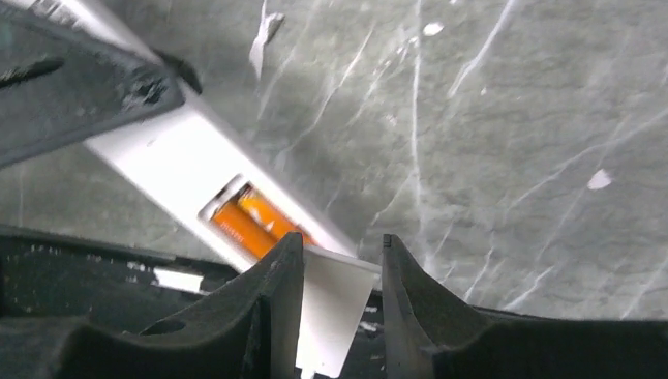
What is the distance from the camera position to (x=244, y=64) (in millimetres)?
232

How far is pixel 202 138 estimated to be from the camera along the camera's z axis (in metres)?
0.157

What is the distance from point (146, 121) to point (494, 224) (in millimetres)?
162

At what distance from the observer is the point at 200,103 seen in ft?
0.527

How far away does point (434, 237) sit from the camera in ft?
0.742

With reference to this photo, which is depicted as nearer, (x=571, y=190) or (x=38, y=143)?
(x=38, y=143)

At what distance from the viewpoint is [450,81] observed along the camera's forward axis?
21.2 centimetres

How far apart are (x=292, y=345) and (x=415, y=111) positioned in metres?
0.141

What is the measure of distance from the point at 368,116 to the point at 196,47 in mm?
97

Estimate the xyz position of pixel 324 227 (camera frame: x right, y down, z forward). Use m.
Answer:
(-0.003, 0.014, 0.171)

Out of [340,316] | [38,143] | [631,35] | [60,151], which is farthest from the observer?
[60,151]

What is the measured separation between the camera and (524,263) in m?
0.219

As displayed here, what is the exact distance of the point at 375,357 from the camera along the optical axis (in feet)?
0.799

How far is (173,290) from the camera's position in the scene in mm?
263

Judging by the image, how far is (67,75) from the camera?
140 mm

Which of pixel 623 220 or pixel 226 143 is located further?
pixel 623 220

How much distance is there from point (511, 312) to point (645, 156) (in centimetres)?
9.8

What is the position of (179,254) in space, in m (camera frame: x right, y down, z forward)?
(-0.087, 0.037, 0.260)

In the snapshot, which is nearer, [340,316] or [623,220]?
[340,316]

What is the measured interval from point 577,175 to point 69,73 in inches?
8.23

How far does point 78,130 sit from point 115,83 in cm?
1.9

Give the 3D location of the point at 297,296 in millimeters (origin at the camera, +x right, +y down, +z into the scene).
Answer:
(-9, 28, 119)

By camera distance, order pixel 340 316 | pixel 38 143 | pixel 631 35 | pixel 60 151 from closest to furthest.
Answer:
pixel 38 143 → pixel 340 316 → pixel 631 35 → pixel 60 151
